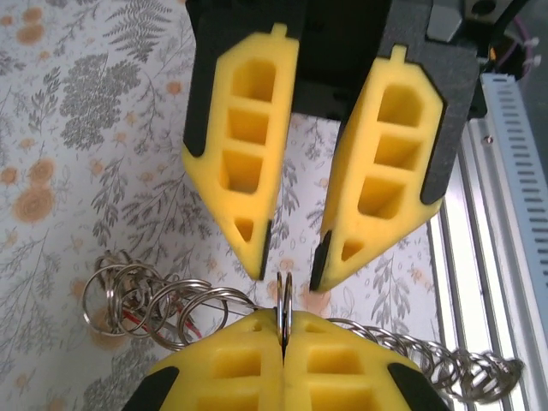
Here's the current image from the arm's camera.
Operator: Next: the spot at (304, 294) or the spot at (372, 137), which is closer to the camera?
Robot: spot at (372, 137)
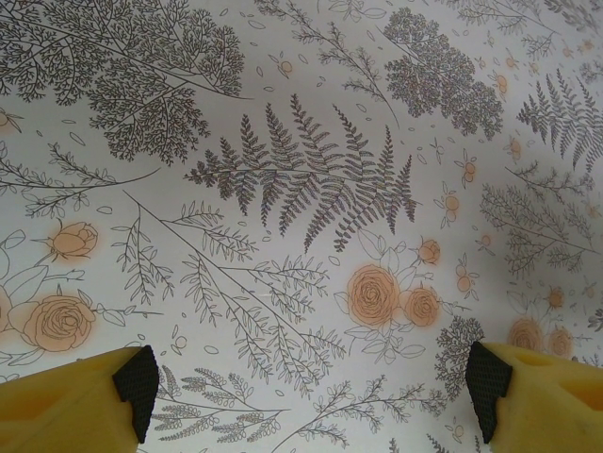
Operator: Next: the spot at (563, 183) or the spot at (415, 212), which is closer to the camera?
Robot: spot at (415, 212)
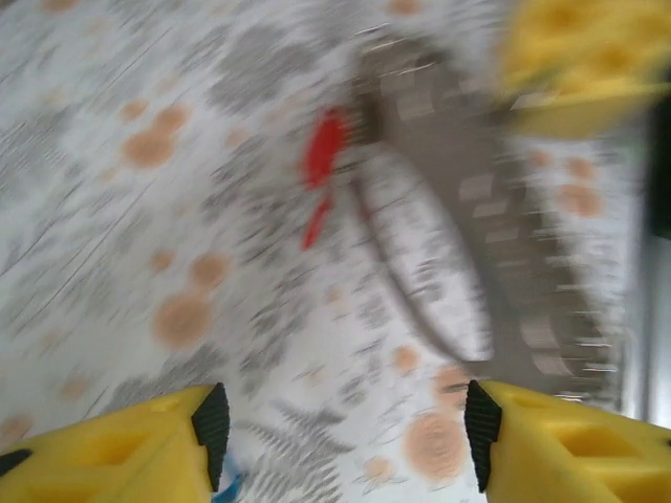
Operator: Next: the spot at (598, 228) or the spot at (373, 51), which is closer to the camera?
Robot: spot at (598, 228)
